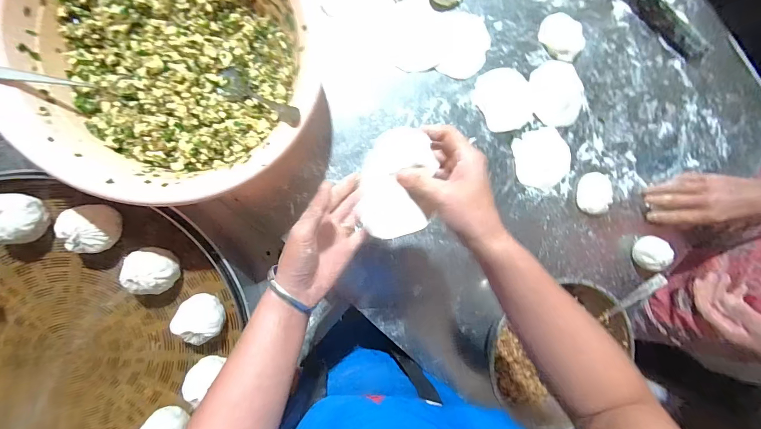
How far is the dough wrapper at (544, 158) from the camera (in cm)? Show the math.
Endpoints: (541, 127), (542, 190)
Physical size ~ 10.7 cm
Size in the image = sqrt((542 - 541)**2 + (190 - 127)**2) = 63 px
Focal length ~ 340 px
Depth = focal length * physical size / size in the image = 340 * 10.7 / 63 = 57.7 cm
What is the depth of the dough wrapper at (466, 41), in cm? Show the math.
Endpoints: (463, 11), (463, 80)
Physical size ~ 10.7 cm
Size in the image = 80 - 11 = 69 px
Depth = focal length * physical size / size in the image = 340 * 10.7 / 69 = 52.7 cm
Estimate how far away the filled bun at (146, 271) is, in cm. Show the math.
Endpoints: (119, 272), (181, 272)
Physical size ~ 8.5 cm
Size in the image = 181 - 119 = 62 px
Depth = focal length * physical size / size in the image = 340 * 8.5 / 62 = 46.6 cm
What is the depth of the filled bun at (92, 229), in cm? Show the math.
Endpoints: (53, 229), (122, 229)
Physical size ~ 9.2 cm
Size in the image = 122 - 53 = 69 px
Depth = focal length * physical size / size in the image = 340 * 9.2 / 69 = 45.3 cm
